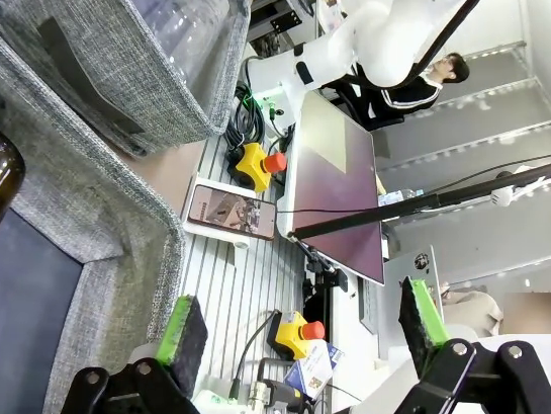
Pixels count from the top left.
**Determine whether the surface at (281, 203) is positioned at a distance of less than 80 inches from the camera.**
Yes

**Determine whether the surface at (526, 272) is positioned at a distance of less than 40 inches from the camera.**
No

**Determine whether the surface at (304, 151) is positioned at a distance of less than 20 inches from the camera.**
No

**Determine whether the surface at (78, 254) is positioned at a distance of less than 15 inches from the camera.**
Yes

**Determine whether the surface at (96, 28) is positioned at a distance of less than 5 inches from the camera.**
No

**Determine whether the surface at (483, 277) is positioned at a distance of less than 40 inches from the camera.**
No

